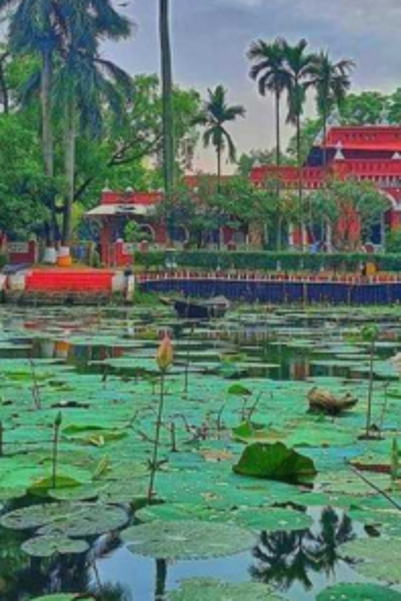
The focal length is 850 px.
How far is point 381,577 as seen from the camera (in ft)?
9.48

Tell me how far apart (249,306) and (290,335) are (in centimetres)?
862

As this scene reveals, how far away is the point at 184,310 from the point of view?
17517 mm

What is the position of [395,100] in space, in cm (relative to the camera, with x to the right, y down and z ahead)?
(1159, -1181, 4973)

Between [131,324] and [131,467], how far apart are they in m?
10.6

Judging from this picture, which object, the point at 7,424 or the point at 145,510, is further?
the point at 7,424

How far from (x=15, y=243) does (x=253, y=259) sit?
9939mm

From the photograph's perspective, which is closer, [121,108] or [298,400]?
[298,400]

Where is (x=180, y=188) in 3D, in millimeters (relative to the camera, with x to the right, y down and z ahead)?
(-696, -3842, 28898)

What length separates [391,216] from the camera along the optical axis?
1415 inches

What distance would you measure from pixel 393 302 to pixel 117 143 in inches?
710

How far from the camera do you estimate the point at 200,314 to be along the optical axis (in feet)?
56.7

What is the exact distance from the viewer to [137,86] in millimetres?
37574

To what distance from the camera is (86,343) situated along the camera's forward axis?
37.4 ft

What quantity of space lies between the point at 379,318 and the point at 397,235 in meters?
14.8

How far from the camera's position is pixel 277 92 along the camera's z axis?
3528cm

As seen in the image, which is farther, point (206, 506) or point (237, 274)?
point (237, 274)

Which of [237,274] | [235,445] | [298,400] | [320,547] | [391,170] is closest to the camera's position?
[320,547]

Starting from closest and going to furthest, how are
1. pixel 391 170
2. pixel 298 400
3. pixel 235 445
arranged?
pixel 235 445 → pixel 298 400 → pixel 391 170

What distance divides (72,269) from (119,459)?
2112 cm

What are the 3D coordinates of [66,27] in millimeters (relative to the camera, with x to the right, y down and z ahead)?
(-4632, -9390, 28287)

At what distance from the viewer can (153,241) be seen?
35291 millimetres

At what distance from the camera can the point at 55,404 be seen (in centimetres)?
608
